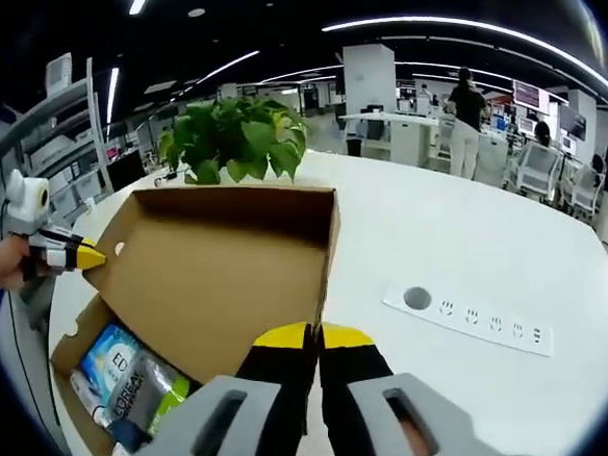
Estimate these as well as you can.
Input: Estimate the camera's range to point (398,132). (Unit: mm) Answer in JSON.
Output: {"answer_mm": 2462}
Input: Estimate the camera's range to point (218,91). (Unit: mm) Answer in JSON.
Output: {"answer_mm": 4947}
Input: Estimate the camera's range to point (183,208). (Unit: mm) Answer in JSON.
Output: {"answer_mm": 242}
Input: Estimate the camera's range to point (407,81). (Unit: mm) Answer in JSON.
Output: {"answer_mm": 4433}
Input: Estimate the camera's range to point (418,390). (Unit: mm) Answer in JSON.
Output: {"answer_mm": 46}
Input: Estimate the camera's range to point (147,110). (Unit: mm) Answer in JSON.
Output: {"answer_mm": 4171}
